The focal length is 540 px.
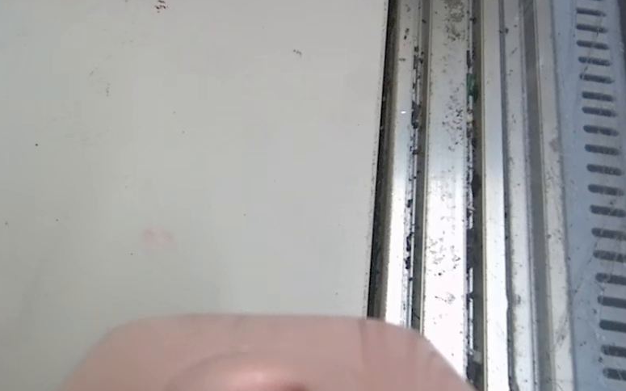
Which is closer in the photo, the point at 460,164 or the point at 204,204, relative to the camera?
the point at 204,204

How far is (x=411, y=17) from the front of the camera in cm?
33.3

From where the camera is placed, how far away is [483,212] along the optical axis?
28.8 centimetres

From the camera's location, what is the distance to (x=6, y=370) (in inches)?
9.34

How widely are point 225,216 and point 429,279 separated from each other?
10.6cm

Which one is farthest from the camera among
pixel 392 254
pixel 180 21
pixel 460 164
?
pixel 180 21

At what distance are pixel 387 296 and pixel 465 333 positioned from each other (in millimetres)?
40

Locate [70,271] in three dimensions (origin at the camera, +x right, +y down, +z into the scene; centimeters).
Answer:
(-12.1, 3.6, 25.8)

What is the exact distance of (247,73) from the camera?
310 mm

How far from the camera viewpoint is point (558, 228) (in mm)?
286

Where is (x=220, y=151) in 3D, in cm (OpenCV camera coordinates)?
(-5.1, -2.2, 29.0)

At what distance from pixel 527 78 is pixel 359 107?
96 millimetres

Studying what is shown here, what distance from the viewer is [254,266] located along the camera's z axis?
0.267 meters

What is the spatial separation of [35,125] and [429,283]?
0.223 meters

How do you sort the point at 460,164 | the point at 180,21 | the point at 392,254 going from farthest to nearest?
the point at 180,21 > the point at 460,164 > the point at 392,254

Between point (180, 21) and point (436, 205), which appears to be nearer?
point (436, 205)

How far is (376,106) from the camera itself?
30.9cm

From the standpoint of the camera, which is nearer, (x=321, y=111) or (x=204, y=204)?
(x=204, y=204)

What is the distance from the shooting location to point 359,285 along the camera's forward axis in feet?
0.881

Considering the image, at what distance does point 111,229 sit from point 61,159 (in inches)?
1.93

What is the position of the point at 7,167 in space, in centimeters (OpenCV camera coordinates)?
(-16.4, -1.4, 27.6)

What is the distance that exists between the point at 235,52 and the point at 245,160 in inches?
2.60

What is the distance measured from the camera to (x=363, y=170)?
0.293m
